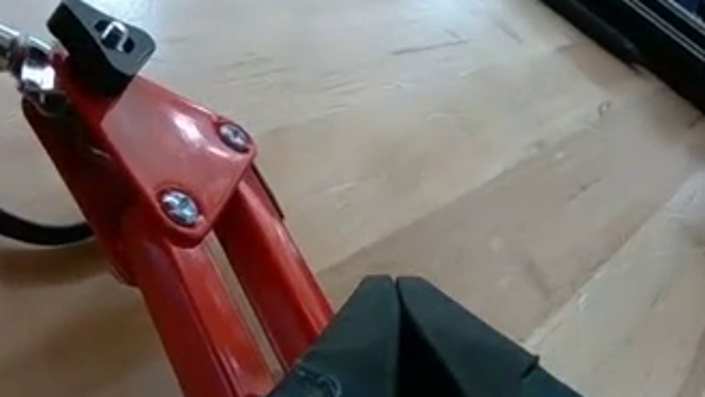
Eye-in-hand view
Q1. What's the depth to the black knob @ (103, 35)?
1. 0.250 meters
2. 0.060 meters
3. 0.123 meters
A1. 3

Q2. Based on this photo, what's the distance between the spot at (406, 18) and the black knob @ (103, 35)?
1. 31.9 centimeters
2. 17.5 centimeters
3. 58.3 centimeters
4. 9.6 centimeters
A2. 2

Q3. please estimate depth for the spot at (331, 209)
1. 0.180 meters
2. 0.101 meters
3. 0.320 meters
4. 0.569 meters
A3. 1

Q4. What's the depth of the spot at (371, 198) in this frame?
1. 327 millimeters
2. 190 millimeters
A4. 2

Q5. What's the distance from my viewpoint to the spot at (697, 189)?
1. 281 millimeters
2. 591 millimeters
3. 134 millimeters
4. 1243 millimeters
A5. 1

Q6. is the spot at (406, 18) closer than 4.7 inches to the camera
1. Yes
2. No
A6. 2

